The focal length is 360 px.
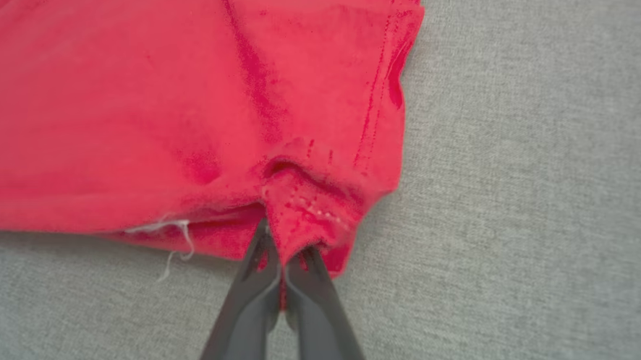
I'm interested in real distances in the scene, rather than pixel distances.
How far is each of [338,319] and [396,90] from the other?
136mm

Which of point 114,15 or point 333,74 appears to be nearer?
point 333,74

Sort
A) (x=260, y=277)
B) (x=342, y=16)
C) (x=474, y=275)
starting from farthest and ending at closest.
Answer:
1. (x=342, y=16)
2. (x=474, y=275)
3. (x=260, y=277)

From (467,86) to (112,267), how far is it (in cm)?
19.1

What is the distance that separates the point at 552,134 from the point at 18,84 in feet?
1.008

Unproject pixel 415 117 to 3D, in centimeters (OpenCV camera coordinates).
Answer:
(4.4, -3.0, 17.9)

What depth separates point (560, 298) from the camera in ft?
0.448

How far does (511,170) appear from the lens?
6.41 inches

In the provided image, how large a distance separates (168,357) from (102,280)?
0.162 feet

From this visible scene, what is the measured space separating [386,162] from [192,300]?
0.103m

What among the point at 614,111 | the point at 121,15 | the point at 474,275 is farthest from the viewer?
the point at 121,15

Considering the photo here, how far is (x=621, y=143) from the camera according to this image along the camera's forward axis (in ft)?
0.546

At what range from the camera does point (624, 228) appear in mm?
148

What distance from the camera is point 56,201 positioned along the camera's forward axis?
16.2 cm

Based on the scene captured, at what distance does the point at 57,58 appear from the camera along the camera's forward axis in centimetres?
21.7

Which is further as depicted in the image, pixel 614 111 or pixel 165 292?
pixel 614 111

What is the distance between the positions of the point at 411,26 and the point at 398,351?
0.528 ft

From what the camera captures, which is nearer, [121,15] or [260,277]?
[260,277]

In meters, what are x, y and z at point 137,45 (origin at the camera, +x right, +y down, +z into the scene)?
(-0.118, -0.087, 0.217)

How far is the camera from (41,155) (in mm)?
178

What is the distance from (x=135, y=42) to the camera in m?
0.219

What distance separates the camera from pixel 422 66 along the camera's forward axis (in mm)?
195

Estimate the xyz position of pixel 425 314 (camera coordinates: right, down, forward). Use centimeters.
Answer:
(3.9, 5.0, 13.7)
